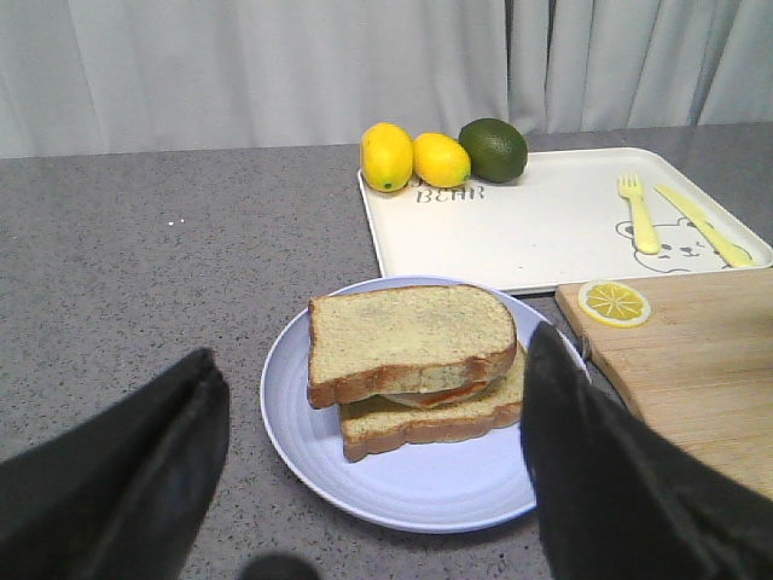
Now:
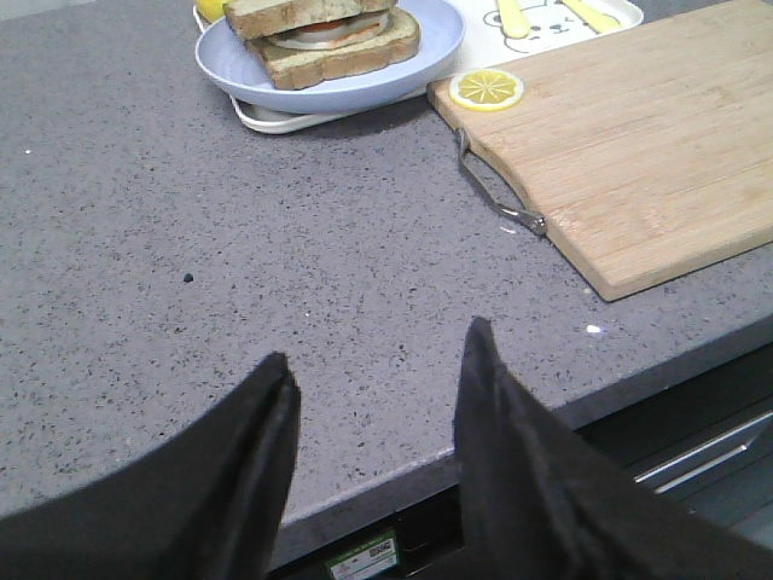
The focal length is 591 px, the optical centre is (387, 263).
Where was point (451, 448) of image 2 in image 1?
out of view
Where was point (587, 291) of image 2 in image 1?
hidden
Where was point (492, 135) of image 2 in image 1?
[614, 352]
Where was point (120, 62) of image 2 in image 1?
[289, 206]
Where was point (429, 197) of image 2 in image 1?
hidden
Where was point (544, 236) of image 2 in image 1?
hidden
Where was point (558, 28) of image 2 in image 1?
[689, 251]
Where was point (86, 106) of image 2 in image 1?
[256, 243]
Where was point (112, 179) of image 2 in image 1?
[267, 316]
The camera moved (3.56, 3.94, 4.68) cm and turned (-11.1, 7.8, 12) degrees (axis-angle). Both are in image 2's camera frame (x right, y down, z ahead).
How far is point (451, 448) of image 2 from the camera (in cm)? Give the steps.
Match in image 1: out of view, so can't triangulate
Depth by eye ≈ 28.3 cm
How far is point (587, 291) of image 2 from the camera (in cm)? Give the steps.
Match in image 1: hidden, so can't triangulate
Depth by eye ≈ 34.3 cm
